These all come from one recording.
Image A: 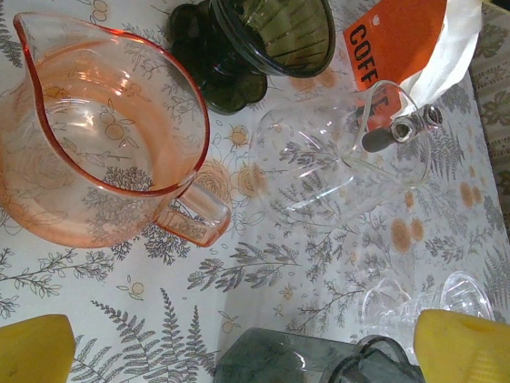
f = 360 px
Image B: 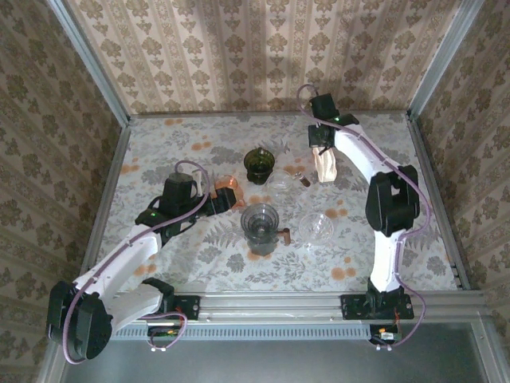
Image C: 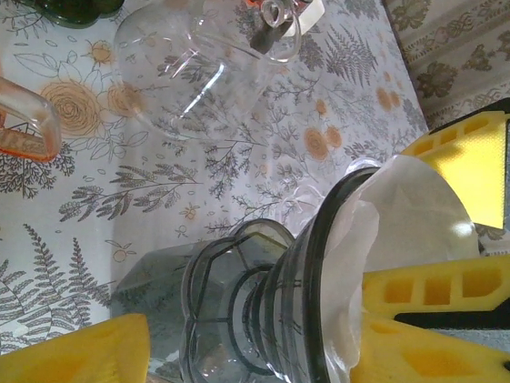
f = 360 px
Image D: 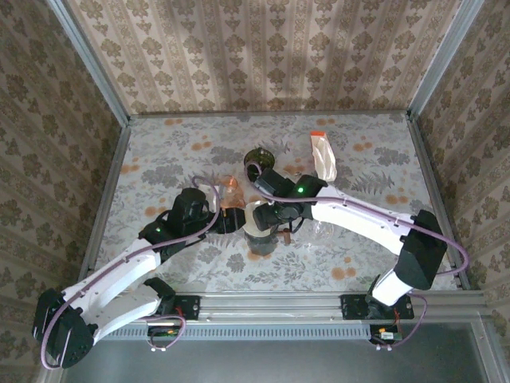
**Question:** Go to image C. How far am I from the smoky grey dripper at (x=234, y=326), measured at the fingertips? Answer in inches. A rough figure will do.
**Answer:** The distance separating the smoky grey dripper at (x=234, y=326) from the fingertips is 3 inches.

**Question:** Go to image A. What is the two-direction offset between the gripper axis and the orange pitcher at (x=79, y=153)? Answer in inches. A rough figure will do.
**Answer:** The sideways and vertical offset from the gripper's axis to the orange pitcher at (x=79, y=153) is 4 inches to the left and 0 inches up.

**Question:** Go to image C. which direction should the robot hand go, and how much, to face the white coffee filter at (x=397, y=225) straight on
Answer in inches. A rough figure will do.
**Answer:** You point straight at the white coffee filter at (x=397, y=225) after moving 2 inches to the right and 0 inches up.

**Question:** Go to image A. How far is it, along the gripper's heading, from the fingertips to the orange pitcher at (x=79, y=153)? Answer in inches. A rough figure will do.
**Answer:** Along where the gripper points, the separation between its tips and the orange pitcher at (x=79, y=153) is 5 inches.

